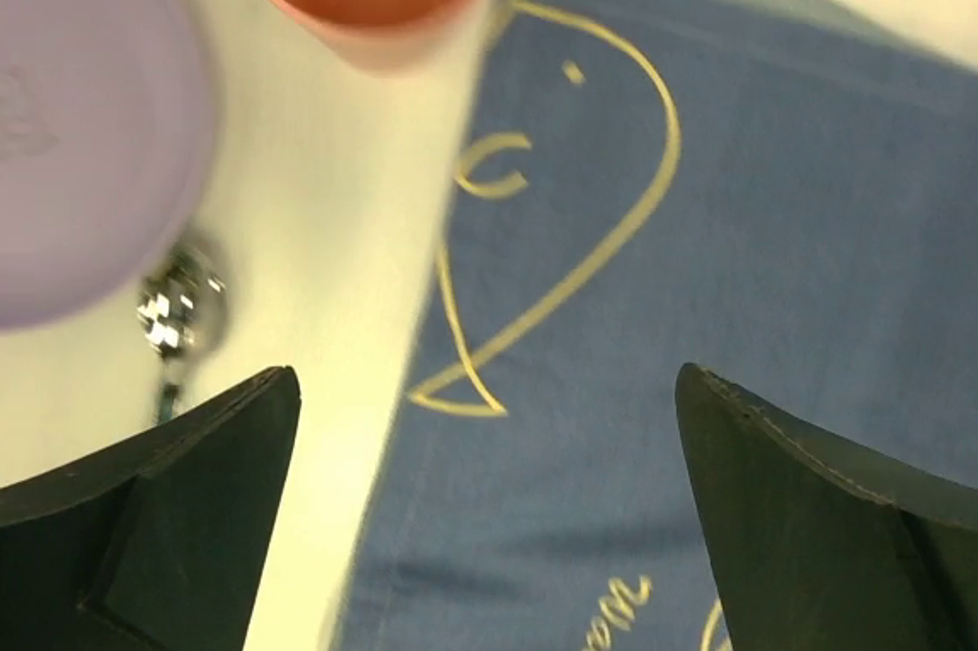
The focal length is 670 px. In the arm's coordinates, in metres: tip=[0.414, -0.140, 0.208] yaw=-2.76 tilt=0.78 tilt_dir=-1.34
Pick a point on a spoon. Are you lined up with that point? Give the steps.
Spoon: at (183, 297)
Where the gripper would land if lowered straight down: (437, 300)
Gap right in the picture ≈ -0.117 m
Gap up in the picture ≈ 0.006 m
Picture right, in the arm's axes = (cos(yaw), sin(yaw)) = (cos(-2.76), sin(-2.76)) = (-0.928, -0.372)
Picture up, in the arm's axes = (-sin(yaw), cos(yaw)) = (0.372, -0.928)
Move = gap right * picture right + gap up * picture up = -0.117 * (-0.928, -0.372) + 0.006 * (0.372, -0.928) = (0.111, 0.038) m
Goal = tip + move = (0.414, -0.140) + (0.111, 0.038) = (0.525, -0.102) m
Distance to move = sqrt(0.111^2 + 0.038^2) = 0.117 m
Lined up (within 0.02 m)? 0.117 >= 0.02, so no
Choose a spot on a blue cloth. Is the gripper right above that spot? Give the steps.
Blue cloth: at (815, 249)
Where the gripper would land if lowered straight down: (437, 300)
Gap right in the picture ≈ 0.200 m
Gap up in the picture ≈ 0.024 m
Picture right, in the arm's axes = (cos(yaw), sin(yaw)) = (cos(-2.76), sin(-2.76)) = (-0.928, -0.372)
Picture up, in the arm's axes = (-sin(yaw), cos(yaw)) = (0.372, -0.928)
Move = gap right * picture right + gap up * picture up = 0.200 * (-0.928, -0.372) + 0.024 * (0.372, -0.928) = (-0.177, -0.097) m
Goal = tip + move = (0.414, -0.140) + (-0.177, -0.097) = (0.237, -0.237) m
Distance to move = sqrt((-0.177)^2 + (-0.097)^2) = 0.202 m
Lined up (within 0.02 m)? 0.202 >= 0.02, so no
